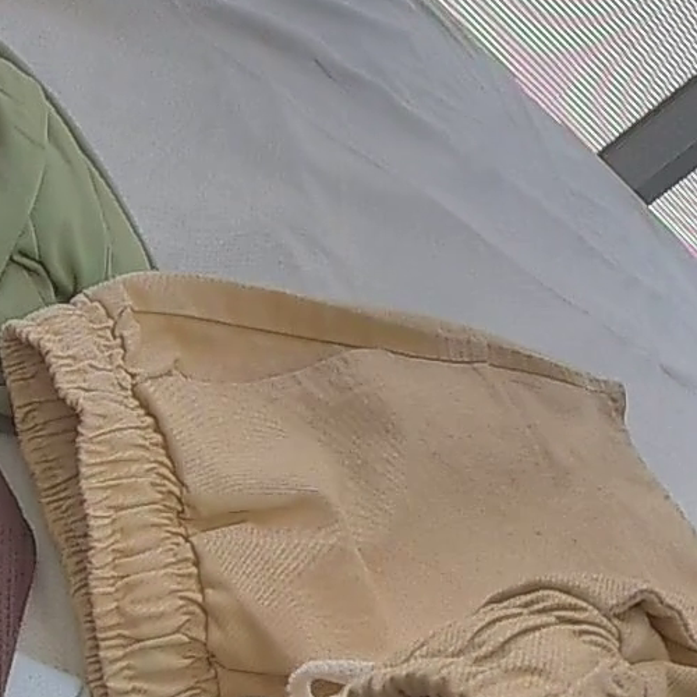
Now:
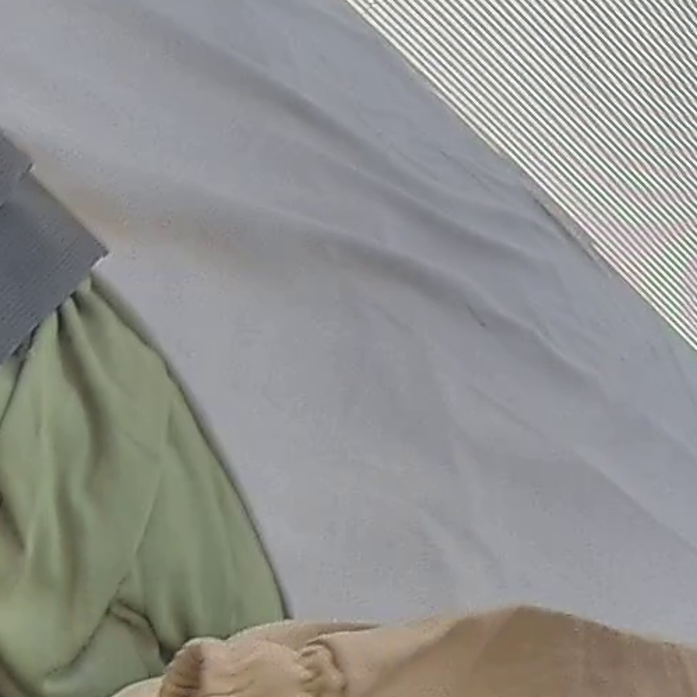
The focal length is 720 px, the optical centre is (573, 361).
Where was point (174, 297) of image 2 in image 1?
[43, 45]
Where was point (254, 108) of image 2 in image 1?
out of view
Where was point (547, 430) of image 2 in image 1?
[395, 169]
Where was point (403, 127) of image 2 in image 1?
out of view
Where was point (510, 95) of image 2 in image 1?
out of view
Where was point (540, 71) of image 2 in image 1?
out of view
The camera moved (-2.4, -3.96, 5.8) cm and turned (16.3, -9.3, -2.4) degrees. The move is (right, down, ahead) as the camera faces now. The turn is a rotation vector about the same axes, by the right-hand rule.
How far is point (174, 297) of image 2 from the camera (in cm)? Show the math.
Same point in image 1: (43, 45)
Lens distortion: too large to triangulate
Depth: about 26.4 cm
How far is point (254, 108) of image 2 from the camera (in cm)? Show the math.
Same point in image 1: out of view, so can't triangulate
Depth: about 42.4 cm
